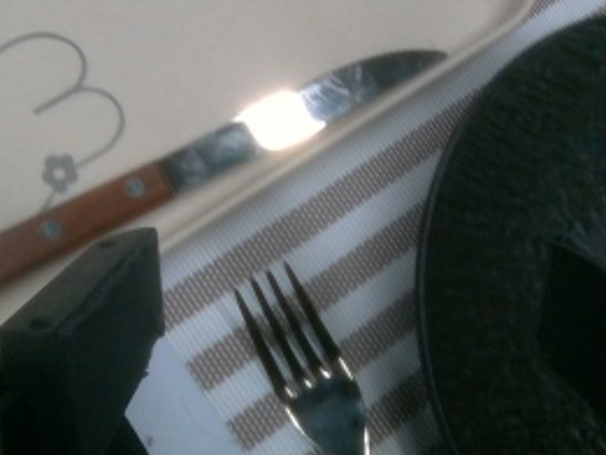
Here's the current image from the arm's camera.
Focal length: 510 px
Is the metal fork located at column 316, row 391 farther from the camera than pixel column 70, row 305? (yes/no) Yes.
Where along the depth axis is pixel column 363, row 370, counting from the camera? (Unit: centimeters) About 16.7 cm.
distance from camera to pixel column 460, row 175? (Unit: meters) About 0.157 m.
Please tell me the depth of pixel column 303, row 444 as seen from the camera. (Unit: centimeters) About 16.1 cm.
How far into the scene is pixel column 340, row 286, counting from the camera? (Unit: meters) About 0.169 m.
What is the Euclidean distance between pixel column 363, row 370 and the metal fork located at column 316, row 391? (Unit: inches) About 0.7 in.
